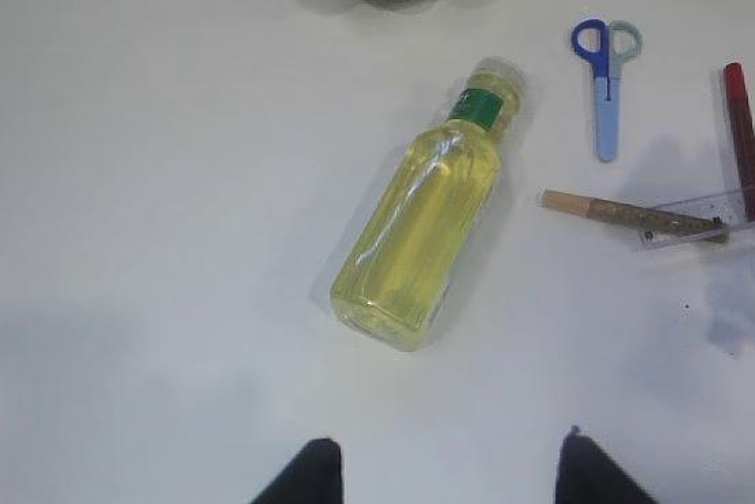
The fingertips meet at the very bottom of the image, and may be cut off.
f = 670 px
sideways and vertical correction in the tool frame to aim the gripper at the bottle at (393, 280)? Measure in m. 0.030 meters left, 0.052 meters down
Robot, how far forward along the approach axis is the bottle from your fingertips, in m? ~0.266 meters
